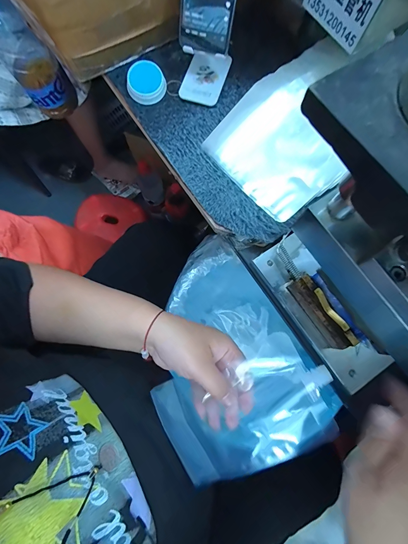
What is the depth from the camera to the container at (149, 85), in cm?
43.4
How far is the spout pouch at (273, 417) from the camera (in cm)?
30.6
